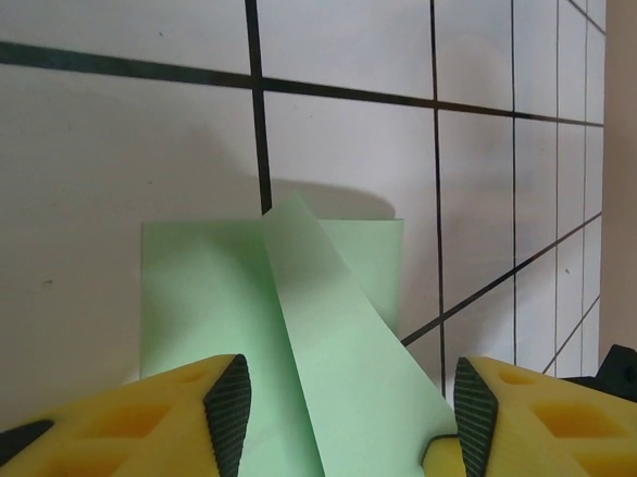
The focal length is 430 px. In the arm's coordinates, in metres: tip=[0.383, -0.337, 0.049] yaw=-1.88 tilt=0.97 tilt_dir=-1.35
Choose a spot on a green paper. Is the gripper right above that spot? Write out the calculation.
Green paper: pixel (211, 303)
Where the gripper would land: (242, 341)
Offset right in the picture ~ -0.009 m
Offset up in the picture ~ 0.012 m
Picture right, in the arm's axes = (cos(yaw), sin(yaw)) = (cos(-1.88), sin(-1.88)) = (-0.304, -0.953)
Picture up, in the arm's axes = (-sin(yaw), cos(yaw)) = (0.953, -0.304)
Move = offset right * picture right + offset up * picture up = -0.009 * (-0.304, -0.953) + 0.012 * (0.953, -0.304) = (0.014, 0.005) m
New position = tip + move = (0.383, -0.337) + (0.014, 0.005) = (0.397, -0.332) m
Length of the move = sqrt(0.014**2 + 0.005**2) = 0.015 m
Lined up (within 0.02 m)? 0.015 < 0.02, so yes
